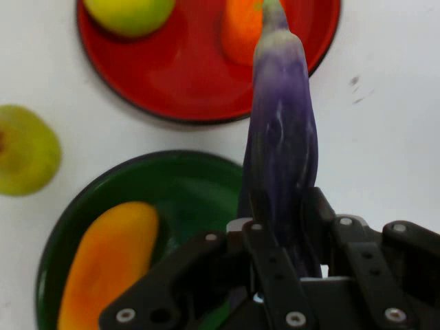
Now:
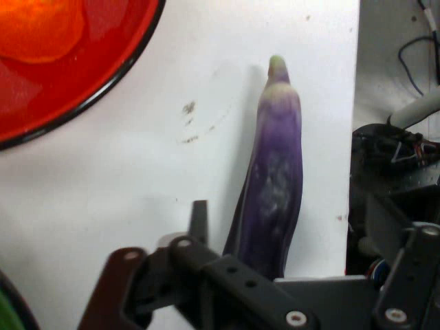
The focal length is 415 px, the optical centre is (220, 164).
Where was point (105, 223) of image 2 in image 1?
hidden
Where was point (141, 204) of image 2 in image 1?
[332, 144]
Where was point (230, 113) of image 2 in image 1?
[382, 80]
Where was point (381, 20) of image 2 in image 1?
out of view
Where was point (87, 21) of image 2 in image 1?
hidden
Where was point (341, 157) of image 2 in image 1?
out of view
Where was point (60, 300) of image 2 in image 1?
hidden
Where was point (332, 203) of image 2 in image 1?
out of view
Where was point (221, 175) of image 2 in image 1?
[382, 122]
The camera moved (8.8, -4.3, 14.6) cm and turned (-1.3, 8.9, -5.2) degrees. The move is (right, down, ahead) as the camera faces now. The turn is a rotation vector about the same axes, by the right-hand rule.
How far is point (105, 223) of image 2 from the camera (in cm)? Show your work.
Same point in image 1: hidden, so can't triangulate
Depth ~ 23.6 cm
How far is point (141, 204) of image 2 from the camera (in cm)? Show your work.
Same point in image 1: (332, 144)
Lens distortion: small
With the camera's turn undone = (332, 144) rotated by (1.3, -8.9, 5.2) degrees = (267, 142)
Disparity in x = 267 - 141 = 126 px
Pixels from centre = 267 - 220 = 47 px
Depth = (focal length * move right - pixels from centre * move ahead) / disparity = (415 * 8.8 - 47 * 14.6) / 126 = (3652 - 686.2) / 126 = 2965.8 / 126 = 23.5 cm
